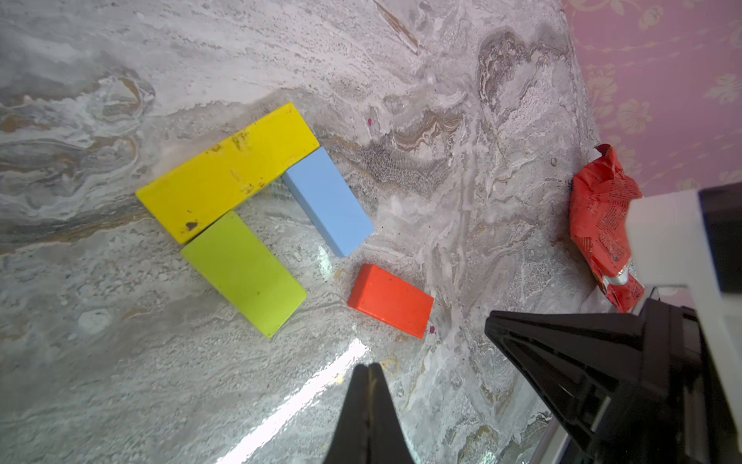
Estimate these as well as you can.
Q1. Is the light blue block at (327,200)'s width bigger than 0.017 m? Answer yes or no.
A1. Yes.

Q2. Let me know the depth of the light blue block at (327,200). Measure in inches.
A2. ~6.3 in.

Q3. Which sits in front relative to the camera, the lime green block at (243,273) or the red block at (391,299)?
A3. The lime green block.

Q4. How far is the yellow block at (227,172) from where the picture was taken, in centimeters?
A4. ~13.4 cm.

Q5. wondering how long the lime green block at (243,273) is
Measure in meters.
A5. ~0.060 m.

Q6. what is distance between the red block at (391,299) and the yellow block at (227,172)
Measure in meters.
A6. ~0.122 m.

